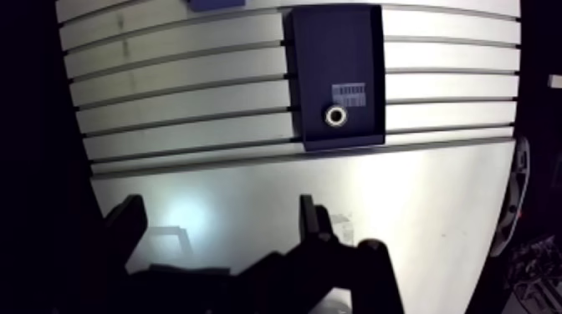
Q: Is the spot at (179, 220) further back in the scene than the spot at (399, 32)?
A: Yes.
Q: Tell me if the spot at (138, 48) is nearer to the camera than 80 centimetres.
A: Yes.
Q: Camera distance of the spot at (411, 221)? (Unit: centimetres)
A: That's 55.3 centimetres.
